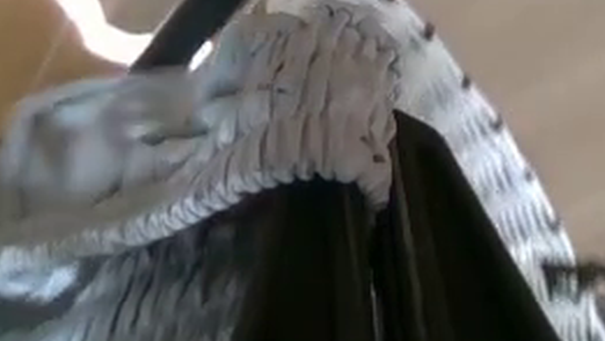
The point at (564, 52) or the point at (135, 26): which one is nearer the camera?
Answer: The point at (564, 52) is nearer.
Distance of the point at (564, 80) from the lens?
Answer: Approximately 77.4 cm.
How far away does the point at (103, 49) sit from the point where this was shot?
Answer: Roughly 83.8 cm from the viewpoint.
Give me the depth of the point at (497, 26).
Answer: Close to 73.0 cm.
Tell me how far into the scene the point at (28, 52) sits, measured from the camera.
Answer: Approximately 79.4 cm.
